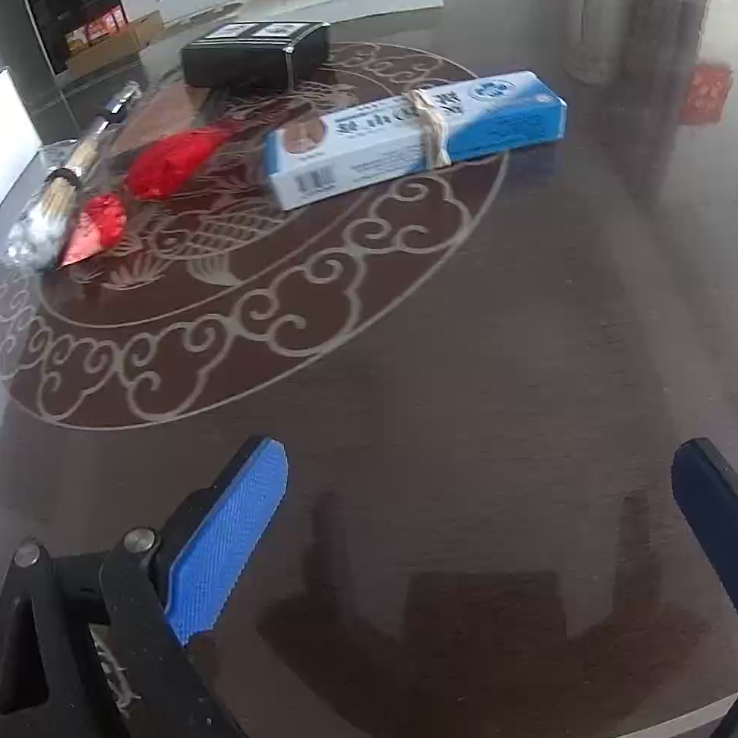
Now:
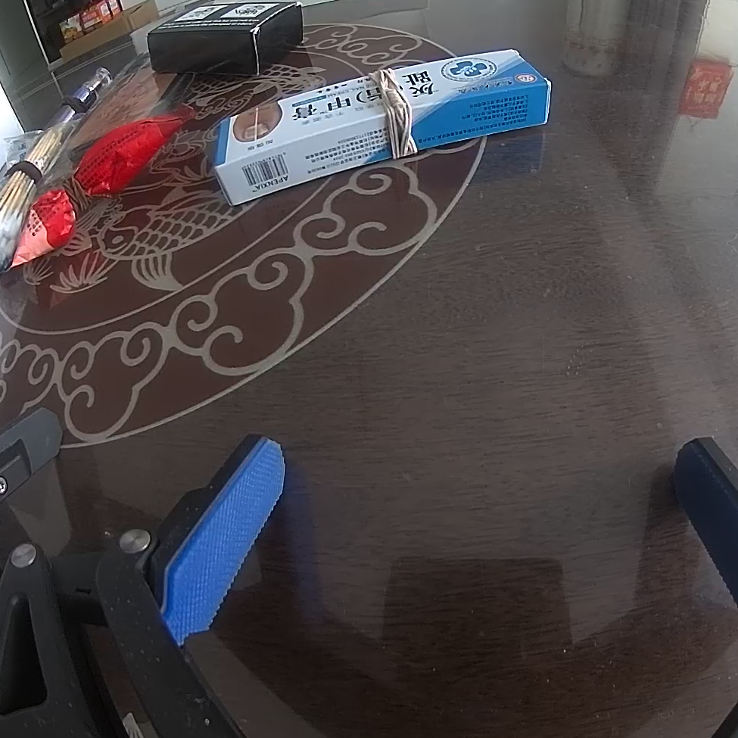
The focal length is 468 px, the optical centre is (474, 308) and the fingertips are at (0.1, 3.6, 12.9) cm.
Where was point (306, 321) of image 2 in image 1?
[363, 309]
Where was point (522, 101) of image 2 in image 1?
[540, 119]
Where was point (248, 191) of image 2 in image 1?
[298, 198]
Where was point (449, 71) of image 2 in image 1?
[475, 92]
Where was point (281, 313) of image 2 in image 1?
[338, 303]
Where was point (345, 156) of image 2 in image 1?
[386, 167]
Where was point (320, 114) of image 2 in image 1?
[362, 130]
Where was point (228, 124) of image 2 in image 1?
[277, 137]
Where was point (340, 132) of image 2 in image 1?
[382, 146]
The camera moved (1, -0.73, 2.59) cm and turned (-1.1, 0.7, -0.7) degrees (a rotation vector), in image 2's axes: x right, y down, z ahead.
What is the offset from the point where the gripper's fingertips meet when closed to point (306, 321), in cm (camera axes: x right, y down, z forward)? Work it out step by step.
Same point in image 1: (363, 309)
Lens distortion: too large to triangulate
Depth by eye ≈ 14.0 cm
Right of the camera ≈ -5.3 cm
Down from the camera ≈ 0.4 cm
From the fingertips = (right, down, depth) - fingertips = (-5.3, 0.4, 14.0) - (0.1, 3.6, 12.9) = (-5.4, -3.2, 1.1) cm
Is that point where the fingertips would close? no
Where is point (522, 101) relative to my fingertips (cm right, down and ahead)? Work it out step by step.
Same point in image 1: (540, 119)
Lens distortion: too large to triangulate
Depth by eye ≈ 18.3 cm
Right of the camera ≈ 2.0 cm
Down from the camera ≈ -8.7 cm
From the fingertips = (right, down, depth) - fingertips = (2.0, -8.7, 18.3) - (0.1, 3.6, 12.9) = (1.9, -12.3, 5.4) cm
Is that point where the fingertips would close? no
